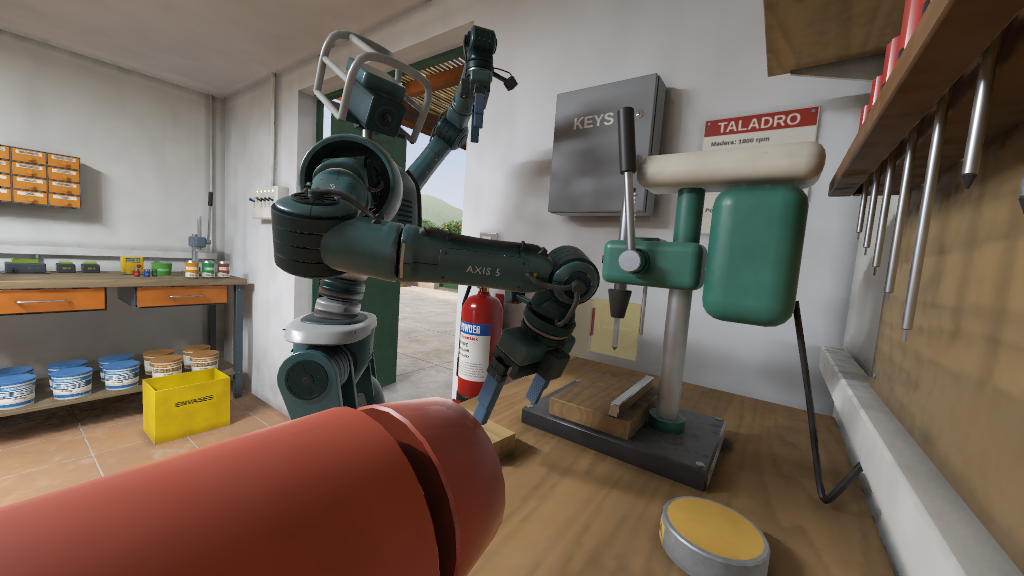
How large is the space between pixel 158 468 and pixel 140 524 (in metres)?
0.03

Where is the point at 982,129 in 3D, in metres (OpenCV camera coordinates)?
(0.234, -0.079, 0.187)

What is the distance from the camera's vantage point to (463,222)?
59.64 inches

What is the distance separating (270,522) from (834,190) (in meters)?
0.65

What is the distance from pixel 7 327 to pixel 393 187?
315.8cm

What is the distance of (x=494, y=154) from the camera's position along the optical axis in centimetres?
141.4

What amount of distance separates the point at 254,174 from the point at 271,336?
1149 mm

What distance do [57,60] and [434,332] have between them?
156.37 inches

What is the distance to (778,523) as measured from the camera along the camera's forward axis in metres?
0.45

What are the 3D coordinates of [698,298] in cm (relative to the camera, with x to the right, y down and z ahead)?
(50.9, 2.9, 102.4)

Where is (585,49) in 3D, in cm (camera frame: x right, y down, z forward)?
(23.3, -75.7, 119.1)

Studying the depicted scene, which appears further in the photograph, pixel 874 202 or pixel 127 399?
pixel 127 399

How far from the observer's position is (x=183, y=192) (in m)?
2.78

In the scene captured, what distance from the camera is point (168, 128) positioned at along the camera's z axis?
2675 millimetres

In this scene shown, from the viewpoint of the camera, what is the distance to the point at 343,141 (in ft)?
2.29

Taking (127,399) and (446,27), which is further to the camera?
(127,399)

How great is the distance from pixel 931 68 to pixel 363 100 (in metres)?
0.90

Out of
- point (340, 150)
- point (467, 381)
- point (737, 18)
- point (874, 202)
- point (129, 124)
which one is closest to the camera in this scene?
point (874, 202)

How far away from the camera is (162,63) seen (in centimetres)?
236.3

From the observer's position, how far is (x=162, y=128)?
2649 mm

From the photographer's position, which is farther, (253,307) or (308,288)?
(253,307)

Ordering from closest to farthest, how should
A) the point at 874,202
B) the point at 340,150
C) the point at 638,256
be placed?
the point at 874,202, the point at 638,256, the point at 340,150

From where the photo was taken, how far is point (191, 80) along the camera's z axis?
2.60 m
